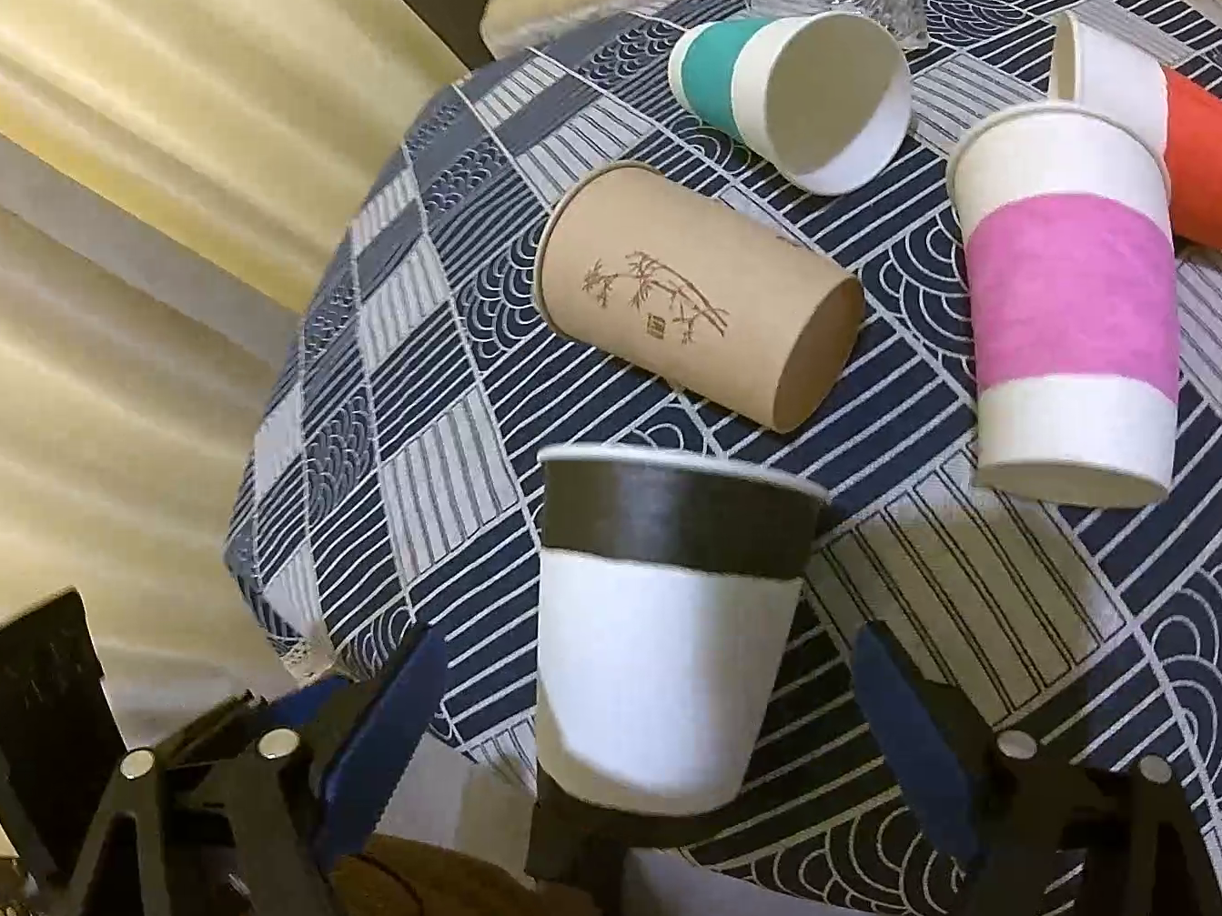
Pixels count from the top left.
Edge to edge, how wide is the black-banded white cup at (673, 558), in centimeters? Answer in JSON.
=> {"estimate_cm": 5.8}
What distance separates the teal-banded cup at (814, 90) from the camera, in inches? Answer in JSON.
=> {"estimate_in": 6.0}
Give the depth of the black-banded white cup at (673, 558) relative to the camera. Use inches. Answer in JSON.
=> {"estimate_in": 4.4}
